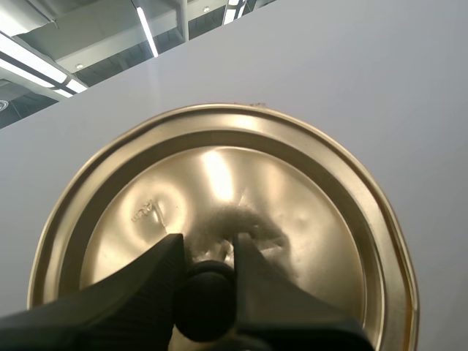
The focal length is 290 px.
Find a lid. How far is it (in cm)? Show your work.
Pixel: (210, 173)
Edge pixels: (61, 196), (402, 238)
Size in the image = √((402 - 61)² + (238 - 196)²) = 344 px
Physical size ≈ 15.7 cm
Depth = focal length · physical size / size in the image = 290 · 15.7 / 344 = 13.2 cm
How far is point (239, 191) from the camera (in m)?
0.136
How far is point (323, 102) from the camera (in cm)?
27.2
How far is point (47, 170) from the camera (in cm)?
24.5
